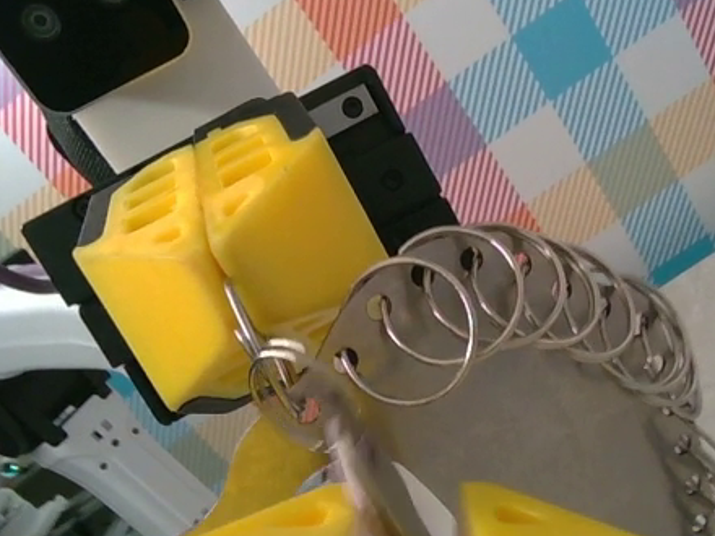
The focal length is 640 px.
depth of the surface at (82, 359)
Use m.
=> around 0.368 m
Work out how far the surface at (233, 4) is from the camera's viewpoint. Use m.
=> around 0.697 m
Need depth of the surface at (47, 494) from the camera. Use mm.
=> around 1237 mm
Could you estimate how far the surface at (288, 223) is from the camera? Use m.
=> around 0.104 m
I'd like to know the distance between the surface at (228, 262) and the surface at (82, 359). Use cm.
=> around 31.1 cm
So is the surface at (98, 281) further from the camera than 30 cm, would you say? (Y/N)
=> N
